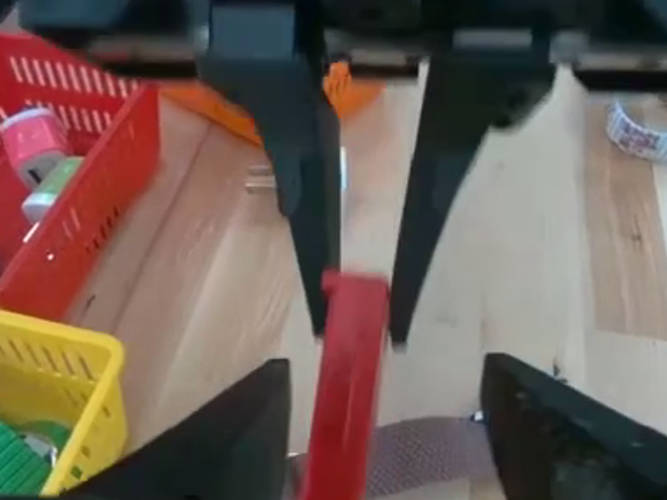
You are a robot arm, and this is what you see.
Compared with the brown strip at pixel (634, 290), the yellow basket at pixel (37, 366) sits to the left in the photo.
The way the yellow basket at pixel (37, 366) must go, vertically in the frame, to land at the brown strip is up.
